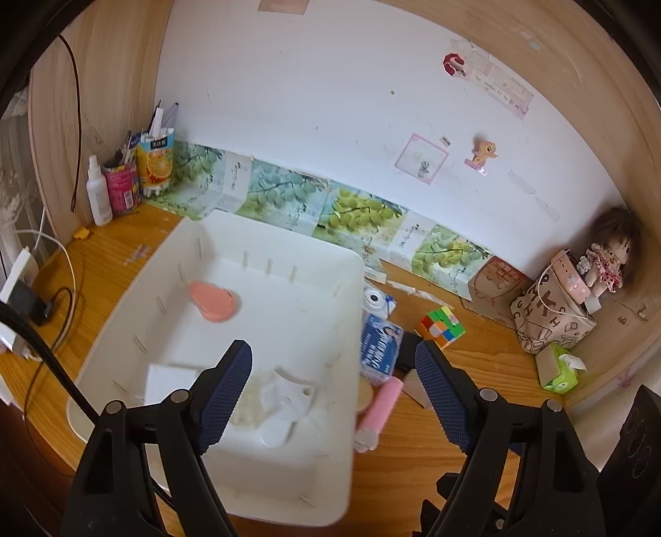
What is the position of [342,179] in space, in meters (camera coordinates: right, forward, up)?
(0.020, 0.425, 0.171)

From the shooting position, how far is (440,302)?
0.459 meters

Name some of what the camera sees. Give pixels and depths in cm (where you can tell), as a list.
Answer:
- paper bag (549, 318)
- white block (169, 382): 19.7 cm
- spray bottle (99, 190)
- pink cylinder (380, 407): 26.3 cm
- blue-labelled box (380, 347): 30.7 cm
- white bin (355, 298): 30.1 cm

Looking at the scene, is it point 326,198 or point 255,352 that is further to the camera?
point 326,198

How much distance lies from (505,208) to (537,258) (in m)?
0.173

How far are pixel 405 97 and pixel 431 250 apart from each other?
303mm

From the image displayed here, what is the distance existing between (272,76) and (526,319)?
2.340ft

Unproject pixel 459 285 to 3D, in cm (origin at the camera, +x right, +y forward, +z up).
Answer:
(28.6, 51.4, -1.9)

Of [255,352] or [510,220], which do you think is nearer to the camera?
[255,352]

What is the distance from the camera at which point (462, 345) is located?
1.313 feet

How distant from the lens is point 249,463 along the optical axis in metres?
0.195

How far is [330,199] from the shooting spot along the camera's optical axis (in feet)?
1.499

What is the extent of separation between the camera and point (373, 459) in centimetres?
23.4

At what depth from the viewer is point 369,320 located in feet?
1.097

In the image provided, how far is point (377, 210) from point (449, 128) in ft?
0.662

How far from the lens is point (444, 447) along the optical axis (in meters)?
0.262

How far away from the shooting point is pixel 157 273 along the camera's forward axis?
0.239 meters

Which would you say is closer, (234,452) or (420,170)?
(234,452)
